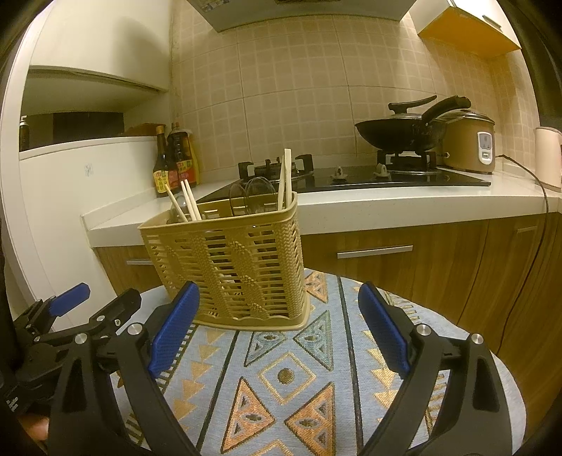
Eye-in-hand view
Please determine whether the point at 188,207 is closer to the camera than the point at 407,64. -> Yes.
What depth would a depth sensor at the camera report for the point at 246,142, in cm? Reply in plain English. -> Roughly 86.2 centimetres.
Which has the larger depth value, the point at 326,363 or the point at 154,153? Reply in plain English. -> the point at 154,153
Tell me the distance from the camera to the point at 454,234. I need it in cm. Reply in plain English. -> 32.3 centimetres.
